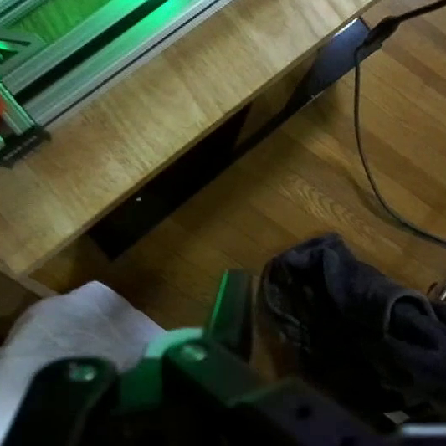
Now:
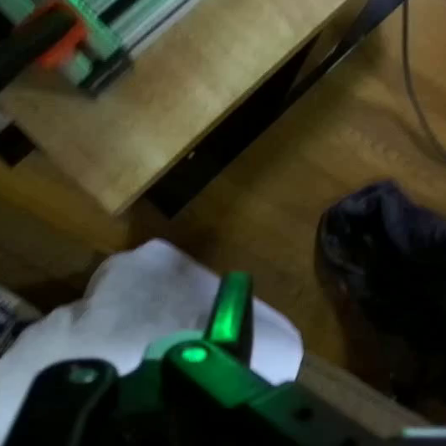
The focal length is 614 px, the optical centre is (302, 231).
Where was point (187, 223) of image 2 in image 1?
[133, 263]
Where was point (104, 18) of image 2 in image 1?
[20, 98]
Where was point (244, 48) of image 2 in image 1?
[158, 129]
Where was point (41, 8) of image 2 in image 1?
out of view
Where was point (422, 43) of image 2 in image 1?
[374, 105]
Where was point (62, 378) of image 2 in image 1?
on the gripper
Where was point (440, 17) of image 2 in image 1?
[392, 82]
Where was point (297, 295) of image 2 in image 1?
hidden
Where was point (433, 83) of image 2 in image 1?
[382, 143]
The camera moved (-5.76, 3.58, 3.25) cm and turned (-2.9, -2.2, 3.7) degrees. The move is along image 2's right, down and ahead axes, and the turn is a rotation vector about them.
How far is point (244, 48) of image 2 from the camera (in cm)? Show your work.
Same point in image 1: (158, 129)
Lens distortion: small
Without the rotation = (158, 129) rotated by (2.9, 2.2, -3.7) degrees = (174, 107)
Disparity in x = 174 - 244 = -70 px
Pixels from centre = 174 - 302 = -128 px
Depth = (focal length * move right - pixels from centre * move ahead) / disparity = (614 * (-5.76) - (-128) * 3.25) / (-70) = (-3536.64 - (-416)) / (-70) = -3120.64 / (-70) = 44.6 cm
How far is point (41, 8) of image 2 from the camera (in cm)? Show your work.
Same point in image 1: out of view, so can't triangulate
Estimated depth ~ 38.6 cm
